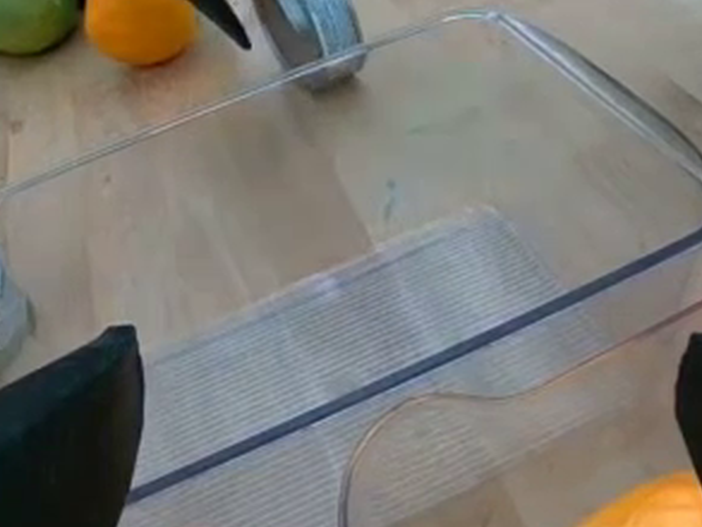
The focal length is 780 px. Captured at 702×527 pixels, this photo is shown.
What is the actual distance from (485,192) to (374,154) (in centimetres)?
6.9

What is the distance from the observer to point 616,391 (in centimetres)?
29.8

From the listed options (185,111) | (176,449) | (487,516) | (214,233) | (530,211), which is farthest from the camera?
(185,111)

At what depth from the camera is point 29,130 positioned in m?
0.510

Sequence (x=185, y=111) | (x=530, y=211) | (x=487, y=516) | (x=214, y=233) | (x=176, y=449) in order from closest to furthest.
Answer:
(x=487, y=516) < (x=176, y=449) < (x=530, y=211) < (x=214, y=233) < (x=185, y=111)

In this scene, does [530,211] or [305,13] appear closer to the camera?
[530,211]

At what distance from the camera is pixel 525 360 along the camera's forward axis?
31.6 centimetres

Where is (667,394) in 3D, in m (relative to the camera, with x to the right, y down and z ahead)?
(0.117, 0.048, 0.294)

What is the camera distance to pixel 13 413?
0.253 feet

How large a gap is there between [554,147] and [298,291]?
153mm

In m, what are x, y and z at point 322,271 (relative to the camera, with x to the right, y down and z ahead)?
(-0.014, 0.004, 0.371)

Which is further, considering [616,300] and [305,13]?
[305,13]

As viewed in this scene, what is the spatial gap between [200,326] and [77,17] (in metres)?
0.354

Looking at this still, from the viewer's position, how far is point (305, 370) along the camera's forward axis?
33.3 centimetres

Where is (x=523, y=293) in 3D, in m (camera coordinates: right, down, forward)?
(0.074, 0.013, 0.339)

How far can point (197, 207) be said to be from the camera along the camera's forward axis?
0.421 meters

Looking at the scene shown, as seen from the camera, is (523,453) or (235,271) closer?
(523,453)

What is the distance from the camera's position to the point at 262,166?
435 mm

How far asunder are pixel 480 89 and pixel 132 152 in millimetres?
211

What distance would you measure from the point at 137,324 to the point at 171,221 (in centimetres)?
7.0

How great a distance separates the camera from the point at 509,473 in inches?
11.21

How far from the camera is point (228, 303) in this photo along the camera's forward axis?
369 mm

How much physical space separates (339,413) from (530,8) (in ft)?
1.027
